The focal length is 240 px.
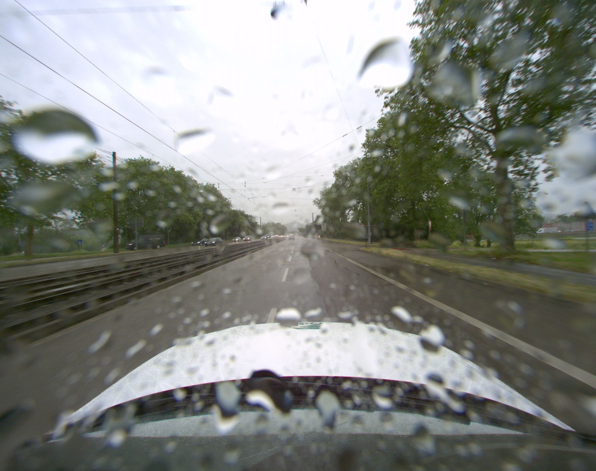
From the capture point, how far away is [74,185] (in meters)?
23.8

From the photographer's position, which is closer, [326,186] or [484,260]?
[484,260]

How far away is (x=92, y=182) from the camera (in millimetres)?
25274

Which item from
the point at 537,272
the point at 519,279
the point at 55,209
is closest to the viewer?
the point at 519,279

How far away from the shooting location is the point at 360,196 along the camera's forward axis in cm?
4464

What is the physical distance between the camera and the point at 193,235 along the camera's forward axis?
5707 cm

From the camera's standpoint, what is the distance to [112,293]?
645 centimetres

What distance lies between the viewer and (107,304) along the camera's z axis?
502cm

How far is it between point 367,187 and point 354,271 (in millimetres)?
30657

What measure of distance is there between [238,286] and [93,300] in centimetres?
342

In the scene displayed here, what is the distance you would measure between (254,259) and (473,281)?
35.7ft

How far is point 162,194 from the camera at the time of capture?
50.6 meters

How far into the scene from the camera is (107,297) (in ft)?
20.4

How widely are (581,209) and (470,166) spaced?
6.67 metres

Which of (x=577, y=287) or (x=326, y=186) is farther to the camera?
(x=326, y=186)

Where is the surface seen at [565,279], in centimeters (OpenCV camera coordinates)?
(737, 119, 640)

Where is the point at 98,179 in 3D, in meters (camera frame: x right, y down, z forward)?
(-19.84, -5.54, 23.60)

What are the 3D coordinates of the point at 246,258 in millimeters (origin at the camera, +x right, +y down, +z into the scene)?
(-3278, 1450, 15046)

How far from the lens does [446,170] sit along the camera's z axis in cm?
1375

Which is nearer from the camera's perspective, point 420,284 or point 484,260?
point 420,284

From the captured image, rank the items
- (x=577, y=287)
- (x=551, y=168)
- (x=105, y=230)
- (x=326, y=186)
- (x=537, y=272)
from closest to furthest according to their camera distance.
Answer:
(x=577, y=287), (x=537, y=272), (x=551, y=168), (x=105, y=230), (x=326, y=186)

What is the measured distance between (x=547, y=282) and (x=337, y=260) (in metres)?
8.66

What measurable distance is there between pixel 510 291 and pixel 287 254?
1330 cm
